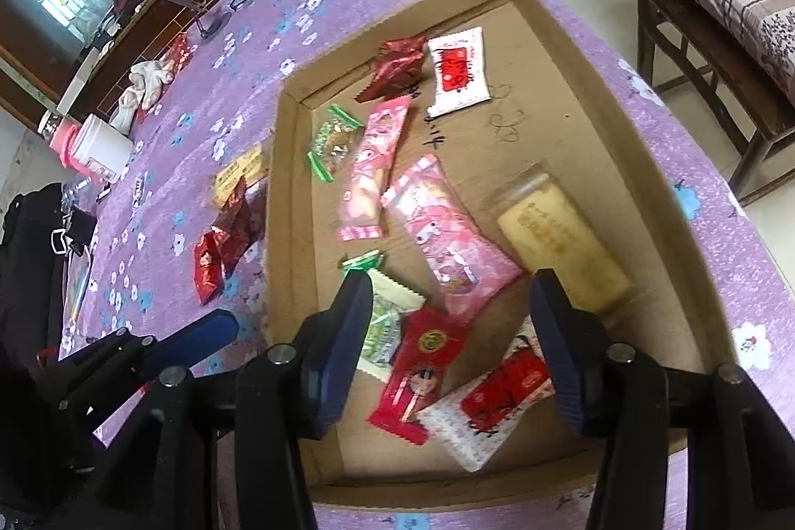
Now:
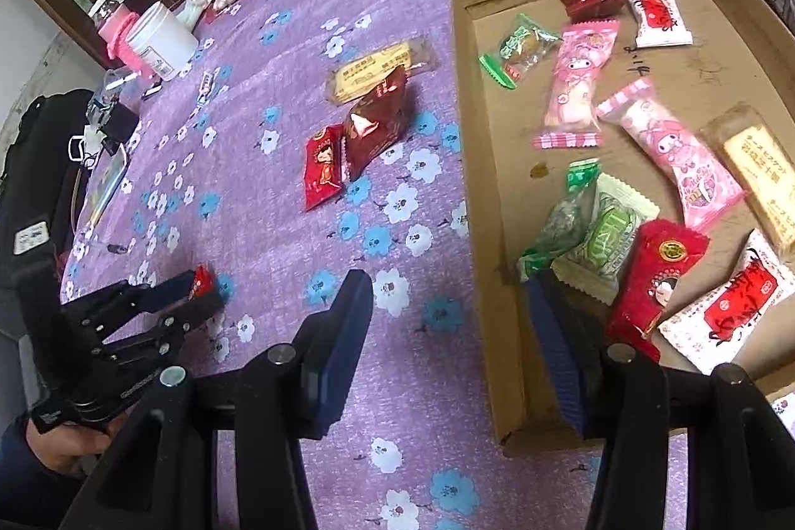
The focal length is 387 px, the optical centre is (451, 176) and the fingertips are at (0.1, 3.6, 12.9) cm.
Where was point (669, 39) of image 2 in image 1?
[463, 100]
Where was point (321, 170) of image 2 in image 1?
[203, 273]
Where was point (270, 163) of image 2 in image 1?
[180, 263]
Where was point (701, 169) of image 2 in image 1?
[463, 255]
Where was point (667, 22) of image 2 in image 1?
[462, 80]
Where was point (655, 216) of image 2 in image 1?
[419, 307]
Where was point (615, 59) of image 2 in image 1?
[413, 134]
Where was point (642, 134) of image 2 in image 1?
[407, 224]
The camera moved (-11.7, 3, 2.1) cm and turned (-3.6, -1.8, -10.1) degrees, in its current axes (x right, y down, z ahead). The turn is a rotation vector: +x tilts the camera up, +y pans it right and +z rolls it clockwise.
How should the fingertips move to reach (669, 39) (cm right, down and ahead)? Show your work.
Same point in image 1: (463, 100)
Lens distortion: too large to triangulate
Depth ~ 21.0 cm
Right of the camera ~ 14.1 cm
Down from the camera ~ -8.9 cm
From the fingertips = (right, down, depth) - fingertips = (14.1, -8.9, 21.0) - (0.1, 3.6, 12.9) = (14.0, -12.5, 8.1) cm
Between the fingers? no
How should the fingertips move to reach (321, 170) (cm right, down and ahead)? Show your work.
Same point in image 1: (203, 273)
Lens distortion: too large to triangulate
Depth ~ 25.1 cm
Right of the camera ~ -8.8 cm
Down from the camera ~ -0.4 cm
From the fingertips = (right, down, depth) - fingertips = (-8.8, -0.4, 25.1) - (0.1, 3.6, 12.9) = (-8.9, -4.0, 12.2) cm
Between the fingers? no
